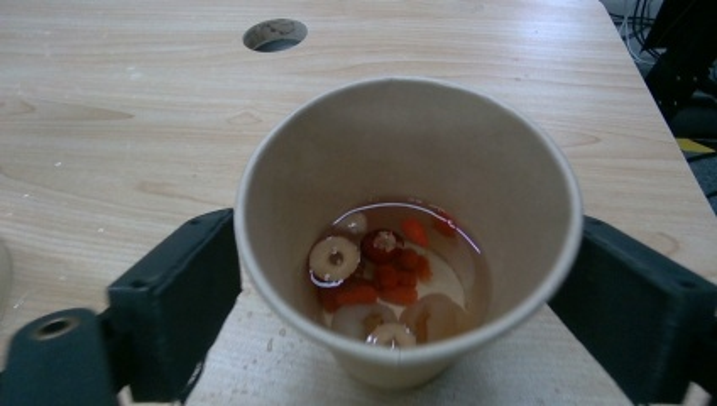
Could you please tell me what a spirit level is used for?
A spirit level is used to check whether a surface is perfectly horizontal or vertical.
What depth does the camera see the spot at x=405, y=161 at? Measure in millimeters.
I'd say 119 mm.
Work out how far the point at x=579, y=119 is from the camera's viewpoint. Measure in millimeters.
Around 208 mm.
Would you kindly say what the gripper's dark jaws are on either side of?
A paper cup
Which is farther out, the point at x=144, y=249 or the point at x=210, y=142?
The more distant is the point at x=210, y=142.
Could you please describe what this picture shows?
A pale paper cup holding clear liquid with red and light-coloured pieces in it sits on a light wood-grain table between the dark jaws of a gripper.
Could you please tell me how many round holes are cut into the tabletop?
One hole
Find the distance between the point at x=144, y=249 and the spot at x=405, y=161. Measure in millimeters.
129 mm or so.
